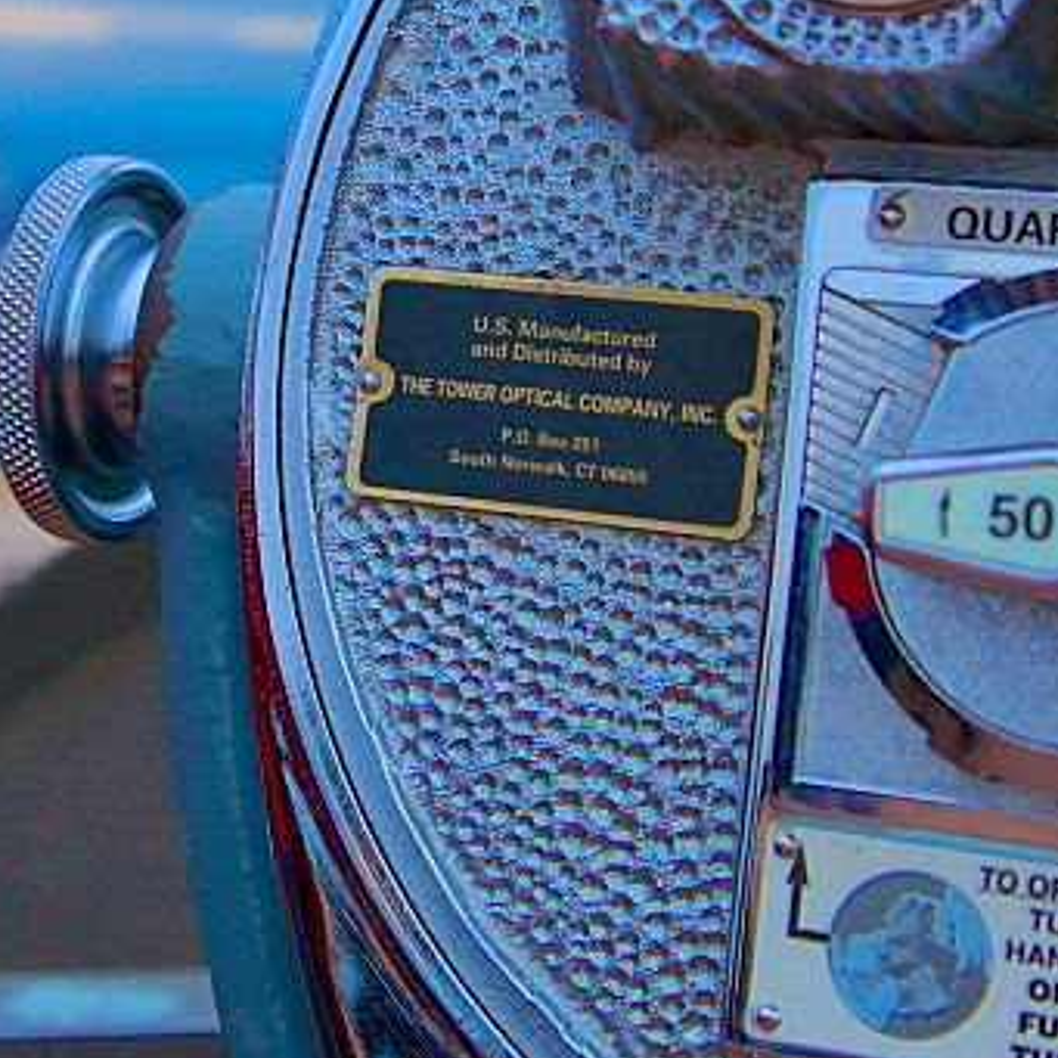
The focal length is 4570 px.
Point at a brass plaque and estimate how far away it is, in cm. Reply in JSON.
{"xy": [563, 401], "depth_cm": 67.7}
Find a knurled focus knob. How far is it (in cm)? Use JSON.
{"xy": [76, 345], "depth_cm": 76.4}
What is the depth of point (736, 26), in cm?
64.5
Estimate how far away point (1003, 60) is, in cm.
63.1
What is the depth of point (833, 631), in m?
0.643
